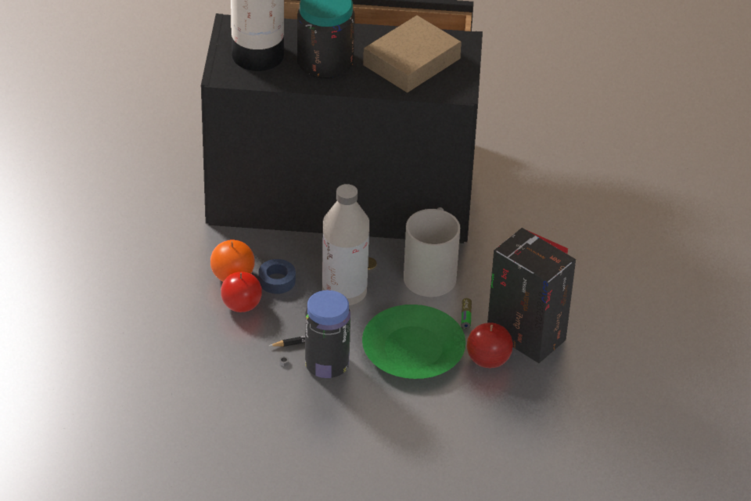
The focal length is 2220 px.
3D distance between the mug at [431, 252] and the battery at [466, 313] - 0.1 meters.
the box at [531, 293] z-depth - 3.1 meters.
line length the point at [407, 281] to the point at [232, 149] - 0.3 meters.
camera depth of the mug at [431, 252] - 3.2 meters.
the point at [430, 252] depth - 3.2 meters.
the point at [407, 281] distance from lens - 3.3 meters.
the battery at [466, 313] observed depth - 3.2 meters.
